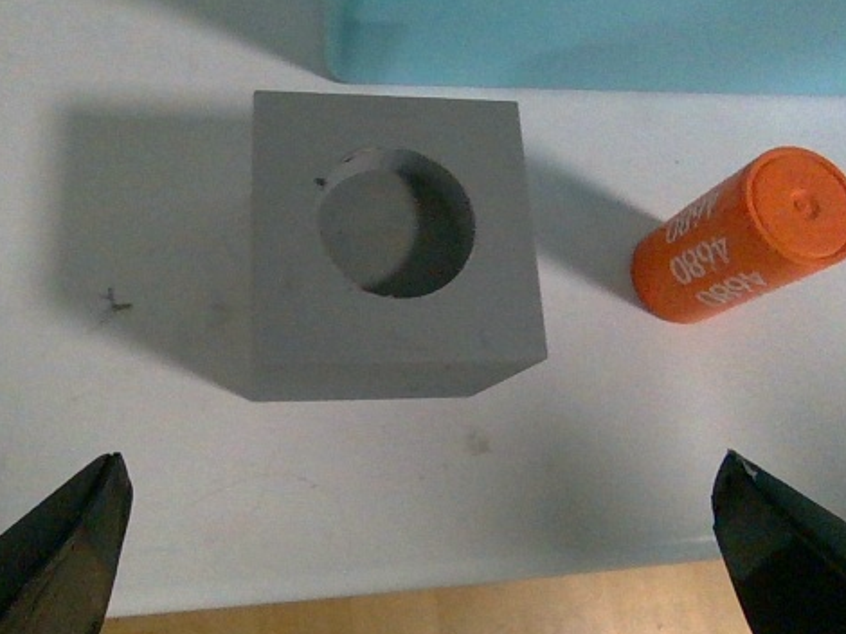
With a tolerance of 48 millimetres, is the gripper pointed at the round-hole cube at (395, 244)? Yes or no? yes
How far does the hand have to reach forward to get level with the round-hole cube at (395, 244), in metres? 0.14 metres
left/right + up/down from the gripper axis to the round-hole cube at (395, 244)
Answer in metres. 0.01 metres to the right, 0.03 metres down
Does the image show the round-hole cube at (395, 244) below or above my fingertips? above
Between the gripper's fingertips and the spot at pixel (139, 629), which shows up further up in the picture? the gripper's fingertips
